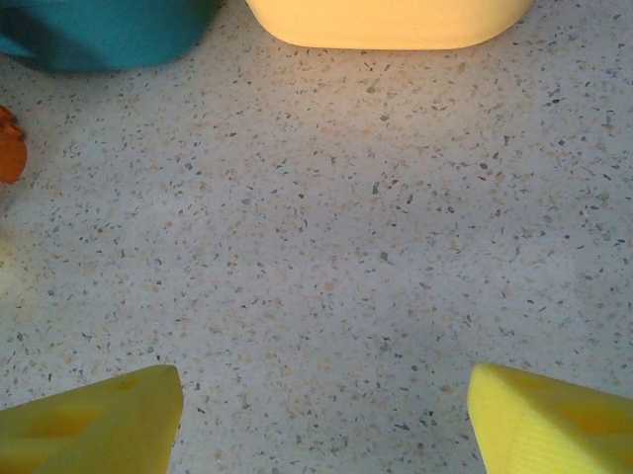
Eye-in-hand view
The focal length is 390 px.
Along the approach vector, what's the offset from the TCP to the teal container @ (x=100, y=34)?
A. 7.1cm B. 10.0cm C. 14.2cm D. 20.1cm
C
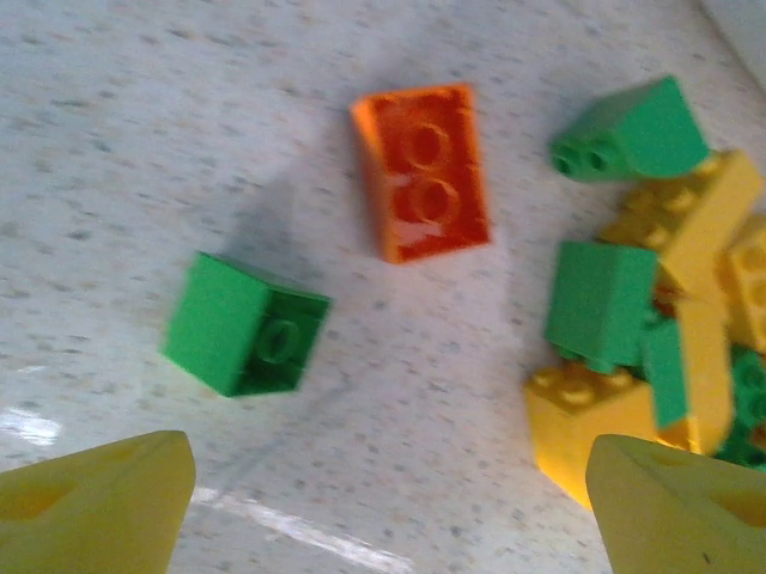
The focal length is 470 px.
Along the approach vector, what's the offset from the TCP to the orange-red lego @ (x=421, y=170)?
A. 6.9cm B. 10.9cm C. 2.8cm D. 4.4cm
A
